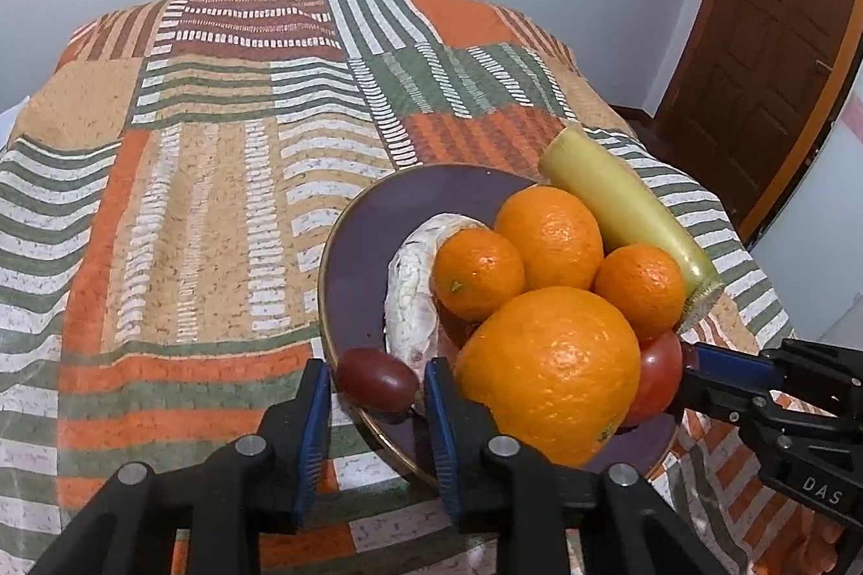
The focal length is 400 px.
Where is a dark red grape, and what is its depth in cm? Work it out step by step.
Location: (376, 388)
Opposite edges: (339, 358), (412, 404)
Apparent size = √((412 − 339)² + (404 − 358)²) = 86 px
Real size ≈ 2.9 cm
Depth = focal length × real size ÷ apparent size = 400 × 2.9 ÷ 86 = 13.5 cm
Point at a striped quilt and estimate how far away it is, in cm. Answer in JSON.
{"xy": [119, 241], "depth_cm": 17.2}
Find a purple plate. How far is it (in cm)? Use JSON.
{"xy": [372, 234], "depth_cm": 18.0}
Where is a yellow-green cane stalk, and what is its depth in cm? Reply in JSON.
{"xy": [625, 208], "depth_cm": 15.3}
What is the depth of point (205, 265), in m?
0.18
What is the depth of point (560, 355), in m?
0.10
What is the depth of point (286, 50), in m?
0.34
